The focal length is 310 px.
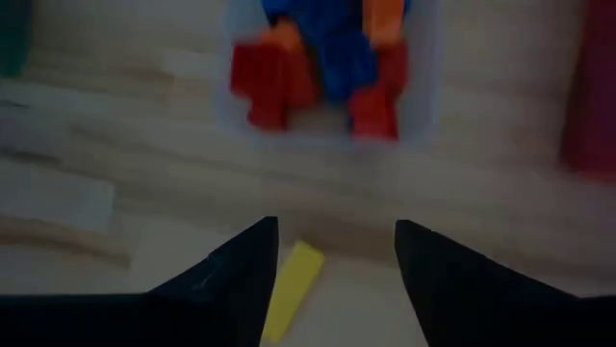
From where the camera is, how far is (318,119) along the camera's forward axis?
0.247 meters

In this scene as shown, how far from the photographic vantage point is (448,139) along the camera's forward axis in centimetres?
24.0

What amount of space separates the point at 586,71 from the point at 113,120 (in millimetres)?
365

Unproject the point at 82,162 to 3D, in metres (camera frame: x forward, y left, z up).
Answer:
(0.259, 0.191, 0.011)

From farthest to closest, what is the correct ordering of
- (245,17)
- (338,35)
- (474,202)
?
1. (245,17)
2. (474,202)
3. (338,35)

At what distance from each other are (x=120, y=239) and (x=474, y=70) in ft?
1.023

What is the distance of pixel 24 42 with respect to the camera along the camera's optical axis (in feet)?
0.871

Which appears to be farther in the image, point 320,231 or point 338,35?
point 320,231

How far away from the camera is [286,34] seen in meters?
0.219

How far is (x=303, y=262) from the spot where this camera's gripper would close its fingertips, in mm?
128

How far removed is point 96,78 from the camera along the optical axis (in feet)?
0.863

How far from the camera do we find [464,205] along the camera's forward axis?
9.31 inches

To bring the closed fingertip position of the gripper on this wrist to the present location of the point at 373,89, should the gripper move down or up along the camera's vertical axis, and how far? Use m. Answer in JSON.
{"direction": "up", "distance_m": 0.072}

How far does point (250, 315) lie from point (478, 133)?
227mm

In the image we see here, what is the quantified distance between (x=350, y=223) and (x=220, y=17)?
198mm

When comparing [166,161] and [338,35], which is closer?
[338,35]

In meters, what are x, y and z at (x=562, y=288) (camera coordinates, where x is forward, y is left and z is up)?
(0.228, -0.184, -0.083)

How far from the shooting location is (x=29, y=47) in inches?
10.59

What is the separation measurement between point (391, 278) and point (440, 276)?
0.170m

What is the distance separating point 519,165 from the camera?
9.27 inches

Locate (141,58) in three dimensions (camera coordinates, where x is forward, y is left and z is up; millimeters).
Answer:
(261, 143, 99)

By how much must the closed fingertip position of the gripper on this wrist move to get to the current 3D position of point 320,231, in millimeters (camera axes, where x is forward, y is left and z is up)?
(133, 3, -25)

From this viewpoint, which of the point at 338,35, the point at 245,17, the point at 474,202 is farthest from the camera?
the point at 245,17

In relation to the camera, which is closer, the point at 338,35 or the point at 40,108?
the point at 338,35

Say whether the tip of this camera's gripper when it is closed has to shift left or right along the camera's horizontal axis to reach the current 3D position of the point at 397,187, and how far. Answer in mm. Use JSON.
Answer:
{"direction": "right", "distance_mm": 56}

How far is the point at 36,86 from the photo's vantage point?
266 millimetres
